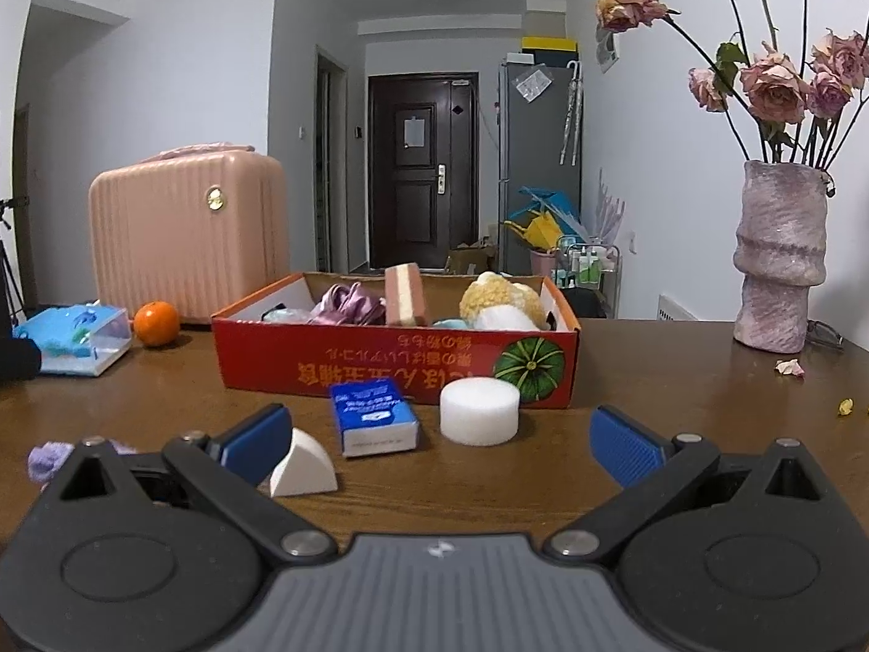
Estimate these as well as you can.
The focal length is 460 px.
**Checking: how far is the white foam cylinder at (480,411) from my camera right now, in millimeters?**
about 323 millimeters

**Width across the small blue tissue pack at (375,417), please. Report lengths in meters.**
about 0.05 meters

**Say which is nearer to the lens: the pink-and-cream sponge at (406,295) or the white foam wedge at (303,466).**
the white foam wedge

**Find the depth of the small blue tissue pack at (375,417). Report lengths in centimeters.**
about 31 centimeters

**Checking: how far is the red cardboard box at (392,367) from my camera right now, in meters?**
about 0.38 meters

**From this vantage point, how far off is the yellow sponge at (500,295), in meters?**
about 0.43 meters

